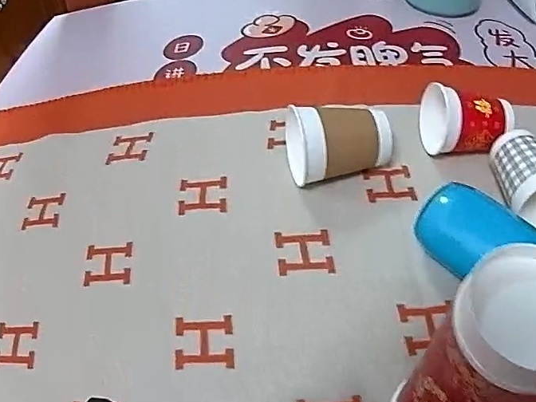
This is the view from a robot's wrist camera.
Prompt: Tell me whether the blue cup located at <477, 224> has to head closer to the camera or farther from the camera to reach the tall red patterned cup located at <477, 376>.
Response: closer

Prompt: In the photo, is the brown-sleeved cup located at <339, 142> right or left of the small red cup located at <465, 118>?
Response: left

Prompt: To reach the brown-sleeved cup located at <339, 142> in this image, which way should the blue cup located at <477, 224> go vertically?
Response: up

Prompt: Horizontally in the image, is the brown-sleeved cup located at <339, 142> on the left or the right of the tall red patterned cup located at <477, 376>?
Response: left

